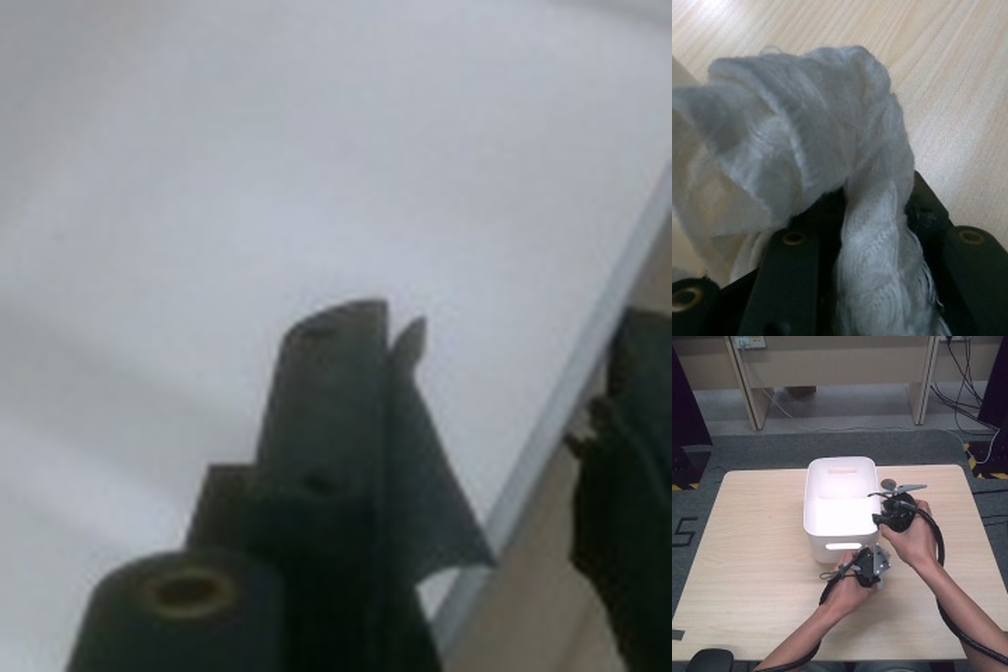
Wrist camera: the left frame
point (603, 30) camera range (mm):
302
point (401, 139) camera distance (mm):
293
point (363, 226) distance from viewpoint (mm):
282
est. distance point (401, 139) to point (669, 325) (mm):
202
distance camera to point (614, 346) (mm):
96
